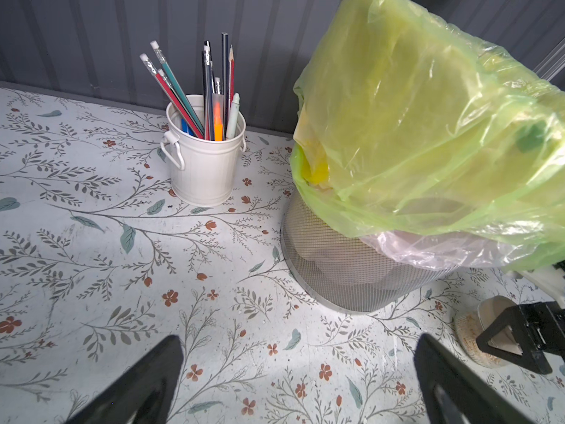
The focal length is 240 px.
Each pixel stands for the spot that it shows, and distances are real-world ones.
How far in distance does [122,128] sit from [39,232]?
0.20 meters

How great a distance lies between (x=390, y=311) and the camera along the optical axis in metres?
0.35

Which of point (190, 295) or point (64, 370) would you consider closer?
point (64, 370)

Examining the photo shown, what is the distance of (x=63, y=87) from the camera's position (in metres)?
0.44

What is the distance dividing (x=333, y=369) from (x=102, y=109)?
51.2 centimetres

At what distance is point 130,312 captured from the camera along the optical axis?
0.849ft

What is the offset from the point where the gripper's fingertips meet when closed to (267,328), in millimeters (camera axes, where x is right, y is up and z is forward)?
(-24, -82, 193)

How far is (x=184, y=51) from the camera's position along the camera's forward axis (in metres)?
0.43

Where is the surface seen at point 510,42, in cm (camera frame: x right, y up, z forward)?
(53.2, 36.8, 51.8)

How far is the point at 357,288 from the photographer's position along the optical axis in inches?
11.31

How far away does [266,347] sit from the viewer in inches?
10.87

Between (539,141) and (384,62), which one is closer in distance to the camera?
(539,141)

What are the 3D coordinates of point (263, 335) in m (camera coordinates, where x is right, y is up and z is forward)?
(-0.021, -0.136, 0.283)

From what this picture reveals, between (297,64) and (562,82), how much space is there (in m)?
0.68

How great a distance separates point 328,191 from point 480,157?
104 mm

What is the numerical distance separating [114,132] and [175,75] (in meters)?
0.15

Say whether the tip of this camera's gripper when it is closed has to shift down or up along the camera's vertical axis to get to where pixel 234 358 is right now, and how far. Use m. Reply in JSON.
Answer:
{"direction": "down", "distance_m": 0.098}

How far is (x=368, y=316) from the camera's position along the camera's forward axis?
0.34 m

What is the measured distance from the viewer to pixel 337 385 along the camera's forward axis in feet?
0.90

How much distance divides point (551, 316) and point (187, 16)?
2.057ft

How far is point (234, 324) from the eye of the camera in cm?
28.1

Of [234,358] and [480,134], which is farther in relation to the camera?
[234,358]

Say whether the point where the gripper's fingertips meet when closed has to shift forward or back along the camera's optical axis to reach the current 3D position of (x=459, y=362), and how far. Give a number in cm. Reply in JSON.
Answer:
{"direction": "back", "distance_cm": 2.2}

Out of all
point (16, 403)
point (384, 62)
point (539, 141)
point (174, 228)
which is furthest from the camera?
point (174, 228)

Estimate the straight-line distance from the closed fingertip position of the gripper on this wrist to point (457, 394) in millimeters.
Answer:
54

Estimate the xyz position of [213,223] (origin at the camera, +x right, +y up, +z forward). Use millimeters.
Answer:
(-99, -16, 353)

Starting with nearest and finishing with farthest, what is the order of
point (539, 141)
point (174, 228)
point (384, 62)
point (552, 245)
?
point (539, 141) < point (384, 62) < point (552, 245) < point (174, 228)
